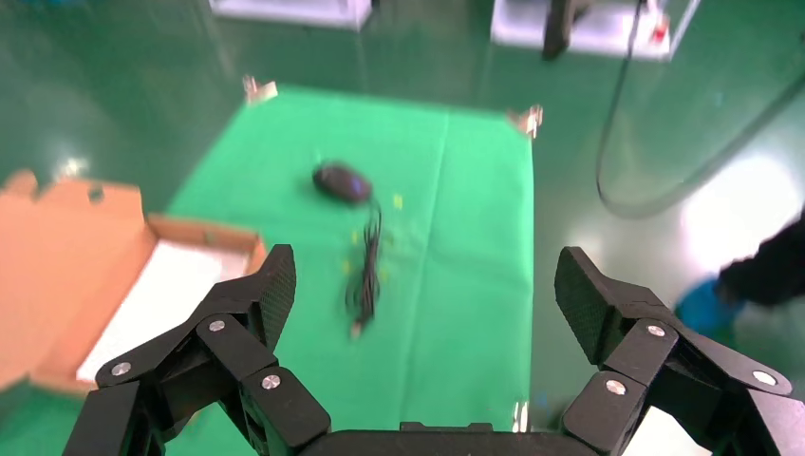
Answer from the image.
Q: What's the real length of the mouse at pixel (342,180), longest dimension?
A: It measures roughly 10.5 cm.
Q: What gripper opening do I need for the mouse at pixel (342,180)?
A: About 5.4 cm.
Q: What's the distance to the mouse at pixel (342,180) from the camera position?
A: 67.8 cm from the camera.
